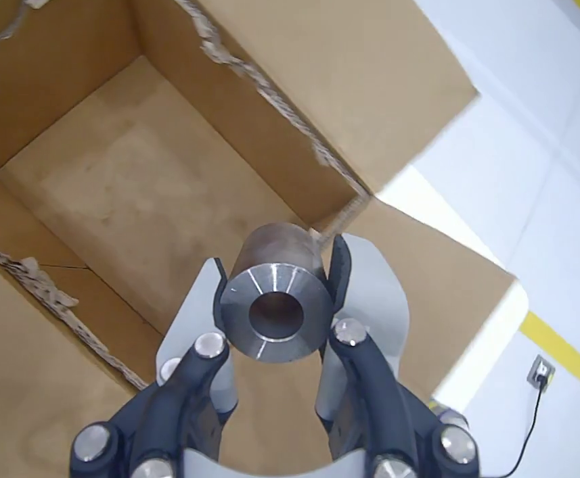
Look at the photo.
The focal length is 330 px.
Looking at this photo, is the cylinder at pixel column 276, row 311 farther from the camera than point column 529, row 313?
No.
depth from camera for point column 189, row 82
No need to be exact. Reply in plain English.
Point column 189, row 82 lies at roughly 36 centimetres from the camera.
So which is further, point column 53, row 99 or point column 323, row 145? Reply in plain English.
Seen from the camera, of point column 53, row 99 and point column 323, row 145 the further one is point column 53, row 99.
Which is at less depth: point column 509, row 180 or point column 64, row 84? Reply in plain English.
Comparing point column 509, row 180 and point column 64, row 84, the smaller distance from the camera belongs to point column 64, row 84.
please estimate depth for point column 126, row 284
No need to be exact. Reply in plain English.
Measured from the camera, point column 126, row 284 is 36 centimetres away.
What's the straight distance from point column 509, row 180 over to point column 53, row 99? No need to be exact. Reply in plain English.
In the real scene, point column 509, row 180 and point column 53, row 99 are separated by 144 centimetres, point to point.
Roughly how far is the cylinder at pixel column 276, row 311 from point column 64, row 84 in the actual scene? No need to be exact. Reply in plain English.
A string stretched from the cylinder at pixel column 276, row 311 to point column 64, row 84 would measure 37 centimetres.
